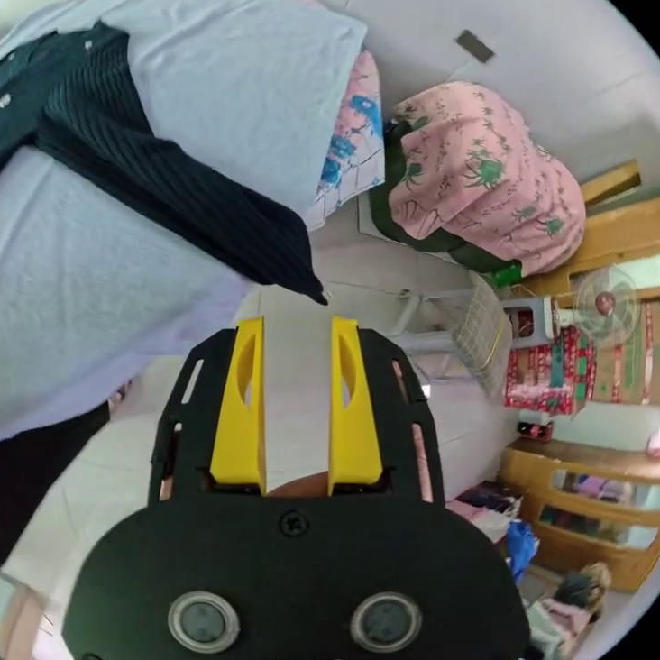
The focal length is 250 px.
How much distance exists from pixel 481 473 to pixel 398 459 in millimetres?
2690

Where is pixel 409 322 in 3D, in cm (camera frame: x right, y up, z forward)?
(49.1, 4.8, 150.5)

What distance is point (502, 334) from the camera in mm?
1066

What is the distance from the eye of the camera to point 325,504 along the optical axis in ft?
0.16

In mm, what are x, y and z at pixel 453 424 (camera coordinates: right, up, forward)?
(931, -689, 1687)

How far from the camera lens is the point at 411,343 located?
1.30 m

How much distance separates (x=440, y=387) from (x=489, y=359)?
665mm

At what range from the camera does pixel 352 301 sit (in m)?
1.37

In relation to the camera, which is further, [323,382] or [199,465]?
[323,382]

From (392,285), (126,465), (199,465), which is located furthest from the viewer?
(392,285)

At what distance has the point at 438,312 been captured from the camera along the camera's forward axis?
5.011ft

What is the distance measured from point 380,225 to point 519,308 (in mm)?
1253

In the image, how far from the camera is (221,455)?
60 mm

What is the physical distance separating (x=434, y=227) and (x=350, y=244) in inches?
18.93

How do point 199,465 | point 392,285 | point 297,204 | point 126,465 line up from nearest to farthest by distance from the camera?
point 199,465, point 297,204, point 126,465, point 392,285

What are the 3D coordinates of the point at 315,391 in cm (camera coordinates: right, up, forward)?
(-6.9, -30.1, 120.0)

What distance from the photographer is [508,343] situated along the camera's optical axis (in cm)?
109.9

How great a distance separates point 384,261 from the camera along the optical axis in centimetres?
149.4

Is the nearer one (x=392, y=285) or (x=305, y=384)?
(x=305, y=384)

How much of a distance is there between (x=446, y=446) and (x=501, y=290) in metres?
1.42

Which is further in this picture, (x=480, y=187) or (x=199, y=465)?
(x=480, y=187)

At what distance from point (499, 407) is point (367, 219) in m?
2.03

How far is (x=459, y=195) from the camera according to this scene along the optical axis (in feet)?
2.93
